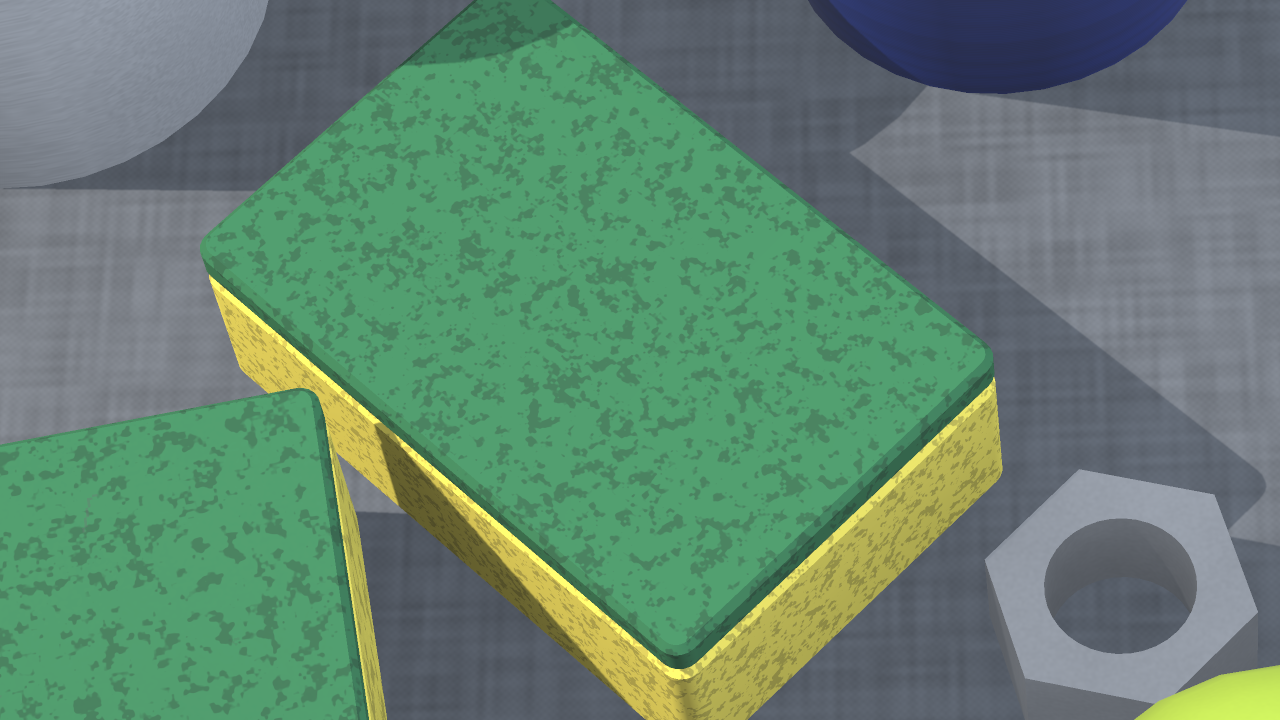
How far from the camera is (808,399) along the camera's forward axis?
66.3cm

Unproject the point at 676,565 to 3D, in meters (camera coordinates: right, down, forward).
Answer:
(0.005, 0.027, 0.652)

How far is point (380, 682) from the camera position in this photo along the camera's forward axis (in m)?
0.682

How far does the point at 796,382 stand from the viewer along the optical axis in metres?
0.664

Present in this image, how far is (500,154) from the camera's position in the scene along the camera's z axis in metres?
0.687

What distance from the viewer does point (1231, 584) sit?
66.1cm

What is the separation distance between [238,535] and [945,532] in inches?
3.92

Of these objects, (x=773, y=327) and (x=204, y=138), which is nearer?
(x=773, y=327)

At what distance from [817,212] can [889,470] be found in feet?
0.132

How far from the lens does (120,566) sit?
0.658m

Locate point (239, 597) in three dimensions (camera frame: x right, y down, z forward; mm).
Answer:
(-52, 31, 654)

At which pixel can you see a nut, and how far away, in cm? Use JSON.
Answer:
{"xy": [1107, 546], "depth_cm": 67.5}

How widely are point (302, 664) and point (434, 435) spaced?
0.038m

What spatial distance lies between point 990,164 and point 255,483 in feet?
0.406

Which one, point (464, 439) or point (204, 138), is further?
point (204, 138)

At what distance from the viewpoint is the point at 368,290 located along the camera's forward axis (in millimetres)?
678

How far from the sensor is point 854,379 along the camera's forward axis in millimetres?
664
